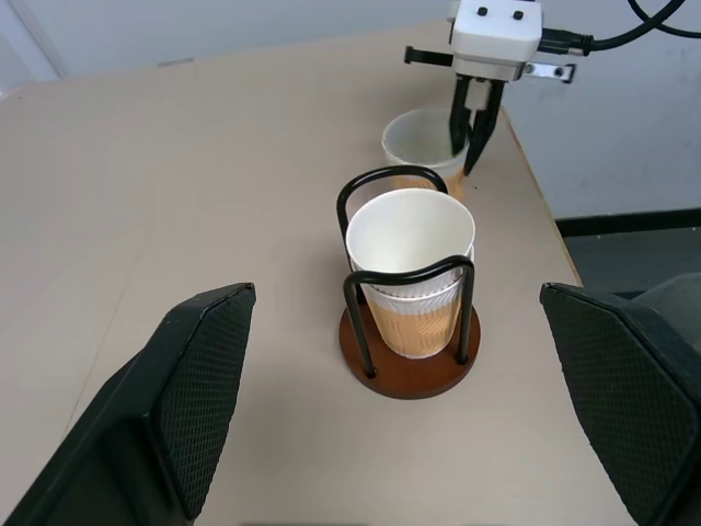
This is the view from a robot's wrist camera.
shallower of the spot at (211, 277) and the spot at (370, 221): The spot at (370, 221)
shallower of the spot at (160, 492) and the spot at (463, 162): The spot at (160, 492)
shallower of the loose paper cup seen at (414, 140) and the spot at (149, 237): The loose paper cup seen at (414, 140)
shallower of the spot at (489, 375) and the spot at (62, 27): The spot at (489, 375)
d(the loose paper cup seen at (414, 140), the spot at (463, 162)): 5 centimetres
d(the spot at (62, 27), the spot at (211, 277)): 67 centimetres
